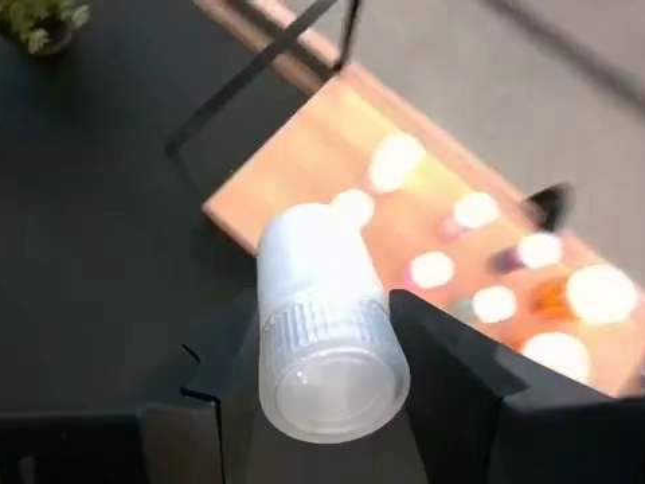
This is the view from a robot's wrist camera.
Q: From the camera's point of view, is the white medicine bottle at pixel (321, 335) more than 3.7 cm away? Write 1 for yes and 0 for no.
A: 1
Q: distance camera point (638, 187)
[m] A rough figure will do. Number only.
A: 1.46
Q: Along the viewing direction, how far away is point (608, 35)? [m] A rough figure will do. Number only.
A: 1.59
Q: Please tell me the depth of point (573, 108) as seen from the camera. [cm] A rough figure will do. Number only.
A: 150
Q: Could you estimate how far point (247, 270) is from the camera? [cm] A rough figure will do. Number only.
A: 45
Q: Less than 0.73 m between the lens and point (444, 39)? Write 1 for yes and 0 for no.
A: 0
